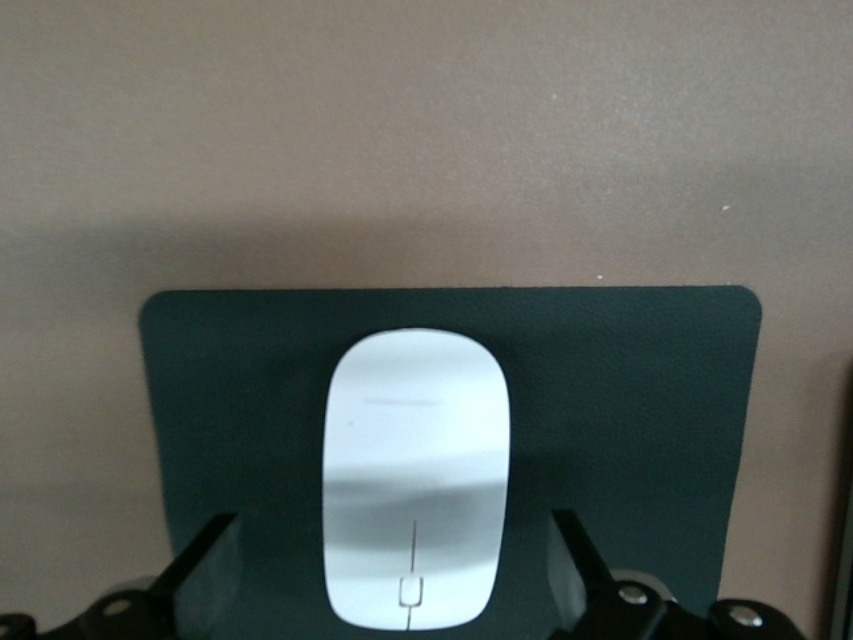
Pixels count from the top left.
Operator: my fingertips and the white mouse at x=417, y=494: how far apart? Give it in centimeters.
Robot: 1.0 cm
